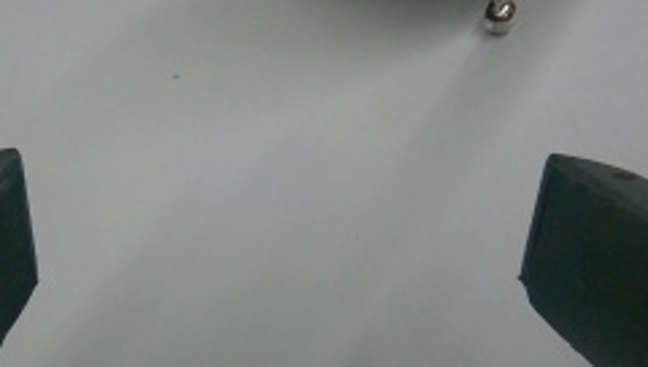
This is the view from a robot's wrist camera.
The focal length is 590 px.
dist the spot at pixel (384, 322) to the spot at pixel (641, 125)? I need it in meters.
0.106 m

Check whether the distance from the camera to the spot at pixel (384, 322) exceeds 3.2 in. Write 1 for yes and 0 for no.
1

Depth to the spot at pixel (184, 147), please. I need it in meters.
0.203 m

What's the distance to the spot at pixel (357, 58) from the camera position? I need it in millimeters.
226 mm

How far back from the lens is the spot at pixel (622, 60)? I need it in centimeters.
21.6 cm

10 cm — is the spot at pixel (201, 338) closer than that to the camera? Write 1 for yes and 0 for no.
0

